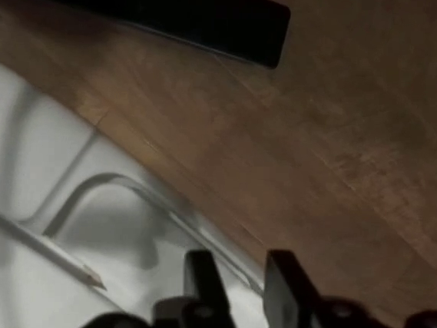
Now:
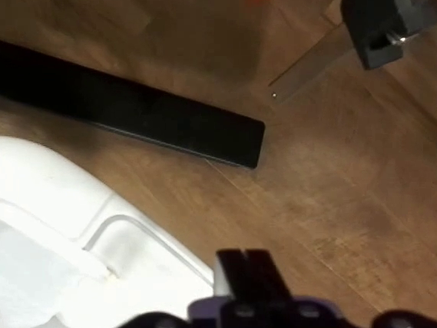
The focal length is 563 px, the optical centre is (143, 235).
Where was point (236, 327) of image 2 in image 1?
on the gripper
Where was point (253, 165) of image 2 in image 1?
[272, 64]
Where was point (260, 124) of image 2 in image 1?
[285, 10]
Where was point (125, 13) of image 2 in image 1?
out of view
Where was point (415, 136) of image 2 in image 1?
out of view
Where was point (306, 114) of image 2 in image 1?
out of view
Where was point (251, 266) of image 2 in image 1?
on the gripper
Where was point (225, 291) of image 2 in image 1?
on the gripper
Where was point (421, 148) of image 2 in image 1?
out of view
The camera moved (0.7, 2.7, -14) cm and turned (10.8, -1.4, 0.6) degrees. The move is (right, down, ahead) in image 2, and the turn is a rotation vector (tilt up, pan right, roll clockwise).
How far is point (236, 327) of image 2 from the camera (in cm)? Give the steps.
Match in image 1: it moves with the camera, so can't triangulate
Depth ≈ 12.0 cm
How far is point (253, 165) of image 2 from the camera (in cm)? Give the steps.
Match in image 1: (272, 64)
Lens distortion: small
With the camera's turn undone = (272, 64) rotated by (-10.8, 1.4, -0.6) degrees = (280, 173)
Parallax in x = 280 − 253 = 27 px
Pixels from centre = 280 − 143 = 137 px
Depth = (focal length × move right − pixels from centre × move ahead) / parallax = (563 × 0.7 − 137 × (-14)) / 27 = (394.1 − (-1918)) / 27 = 2312.1 / 27 = 85.6 cm
